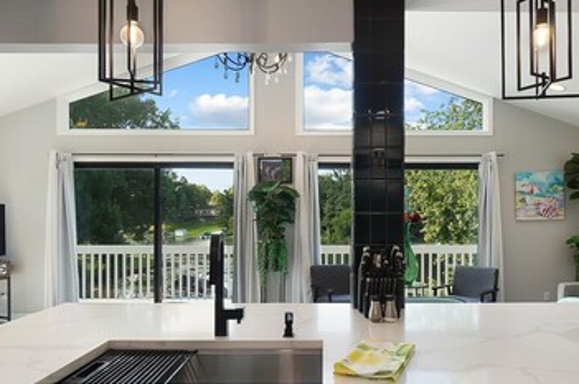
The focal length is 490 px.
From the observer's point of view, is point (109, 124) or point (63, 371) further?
point (109, 124)

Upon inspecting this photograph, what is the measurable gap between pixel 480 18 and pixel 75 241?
5072 mm

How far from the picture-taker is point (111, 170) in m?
6.16

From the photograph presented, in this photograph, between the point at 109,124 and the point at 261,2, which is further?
the point at 109,124

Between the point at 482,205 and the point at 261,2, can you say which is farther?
the point at 482,205

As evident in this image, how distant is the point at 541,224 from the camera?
5714 millimetres

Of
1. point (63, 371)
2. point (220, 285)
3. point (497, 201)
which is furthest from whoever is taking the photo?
point (497, 201)

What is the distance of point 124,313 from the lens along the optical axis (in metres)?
2.20

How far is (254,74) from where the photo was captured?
5.98 meters

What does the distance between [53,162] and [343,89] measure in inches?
140

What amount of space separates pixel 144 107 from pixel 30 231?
2.06 metres

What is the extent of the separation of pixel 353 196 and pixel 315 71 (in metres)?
4.07

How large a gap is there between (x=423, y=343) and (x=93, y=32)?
1976mm

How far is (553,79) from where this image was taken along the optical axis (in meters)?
1.52

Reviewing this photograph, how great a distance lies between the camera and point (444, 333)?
1.72 m

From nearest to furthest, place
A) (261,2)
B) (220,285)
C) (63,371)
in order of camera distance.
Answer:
(63,371) < (220,285) < (261,2)

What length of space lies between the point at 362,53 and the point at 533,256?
15.0 ft

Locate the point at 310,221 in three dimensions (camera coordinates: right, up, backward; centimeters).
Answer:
(27, -36, -579)

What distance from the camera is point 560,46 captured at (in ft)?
13.0

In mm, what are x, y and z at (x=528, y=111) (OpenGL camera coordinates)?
(2930, 982, -5789)

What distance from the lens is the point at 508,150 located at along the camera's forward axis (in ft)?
19.0

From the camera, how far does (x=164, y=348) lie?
1.77m

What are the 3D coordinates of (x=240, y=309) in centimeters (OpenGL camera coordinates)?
(-19, -46, -189)
